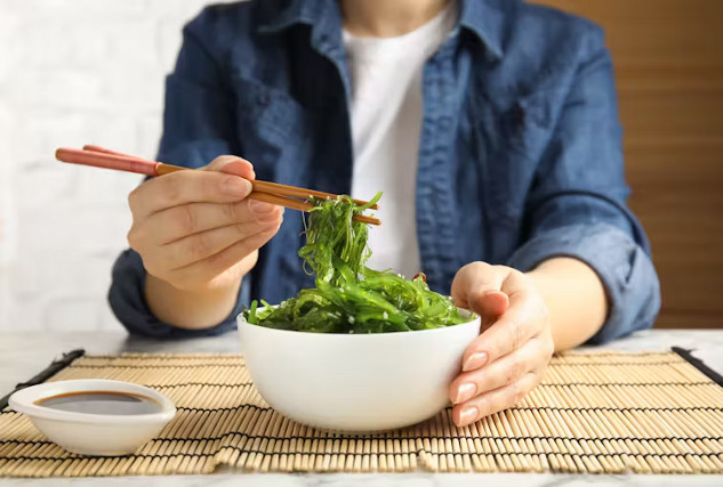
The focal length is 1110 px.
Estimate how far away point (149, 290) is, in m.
0.95
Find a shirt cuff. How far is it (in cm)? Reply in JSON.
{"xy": [610, 268], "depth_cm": 91.2}
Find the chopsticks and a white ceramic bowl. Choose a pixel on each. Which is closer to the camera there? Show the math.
Chopsticks: at (160, 168), depth: about 73.9 cm
White ceramic bowl: at (356, 374), depth: about 61.6 cm
Depths: 61.6 < 73.9
Closer to the camera: white ceramic bowl
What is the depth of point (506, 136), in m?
1.10
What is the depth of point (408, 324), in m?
0.64
